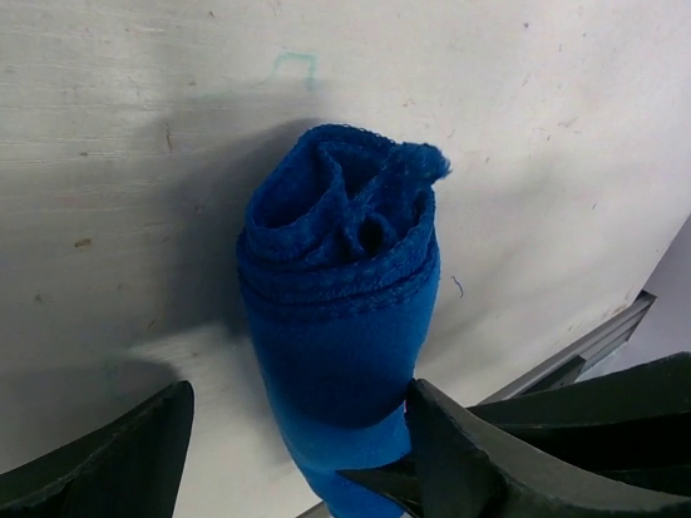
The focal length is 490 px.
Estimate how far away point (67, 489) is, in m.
0.073
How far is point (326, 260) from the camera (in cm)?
10.7
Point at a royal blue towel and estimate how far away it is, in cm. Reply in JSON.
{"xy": [337, 253], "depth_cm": 10.8}
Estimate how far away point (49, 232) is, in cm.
10.0
